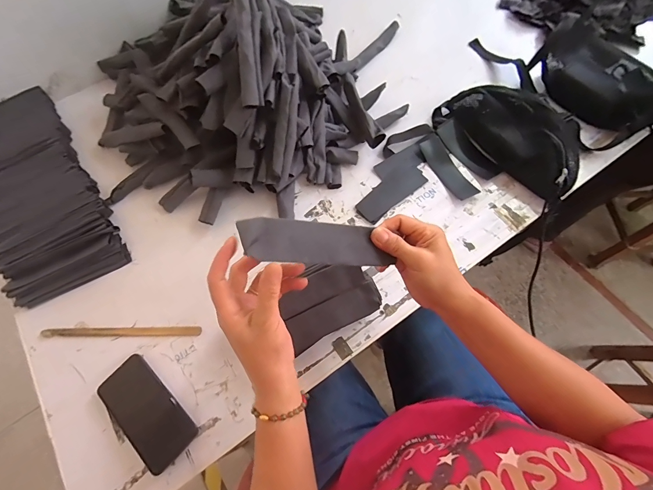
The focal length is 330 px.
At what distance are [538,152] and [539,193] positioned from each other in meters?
0.08

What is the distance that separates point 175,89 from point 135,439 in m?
0.58

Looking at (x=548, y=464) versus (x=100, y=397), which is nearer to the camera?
(x=548, y=464)

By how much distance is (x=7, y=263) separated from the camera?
0.56 m

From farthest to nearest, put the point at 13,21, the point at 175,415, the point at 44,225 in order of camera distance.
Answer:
the point at 13,21 > the point at 44,225 > the point at 175,415

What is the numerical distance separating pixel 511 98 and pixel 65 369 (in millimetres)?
926

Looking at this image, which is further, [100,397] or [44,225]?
[44,225]

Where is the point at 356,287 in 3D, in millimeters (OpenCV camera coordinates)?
(45, 64, 503)

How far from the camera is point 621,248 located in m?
1.34

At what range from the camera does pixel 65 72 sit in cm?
76.0

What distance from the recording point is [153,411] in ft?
1.61

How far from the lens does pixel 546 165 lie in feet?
2.00

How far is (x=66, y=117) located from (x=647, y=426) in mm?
1094

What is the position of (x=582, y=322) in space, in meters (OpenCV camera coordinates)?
(1.025, 0.311, 1.355)

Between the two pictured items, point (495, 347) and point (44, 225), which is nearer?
point (495, 347)

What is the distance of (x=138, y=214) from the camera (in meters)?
0.64

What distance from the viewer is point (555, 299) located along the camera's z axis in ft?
4.58

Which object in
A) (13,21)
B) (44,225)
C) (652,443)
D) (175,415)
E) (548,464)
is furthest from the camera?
(13,21)

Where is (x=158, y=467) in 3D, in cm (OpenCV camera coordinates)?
(-23.9, 31.4, 46.0)

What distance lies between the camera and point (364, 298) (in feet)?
1.65

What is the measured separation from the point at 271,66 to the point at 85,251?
0.47 metres

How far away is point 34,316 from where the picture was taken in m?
0.55

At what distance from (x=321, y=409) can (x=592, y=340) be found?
1.31 metres
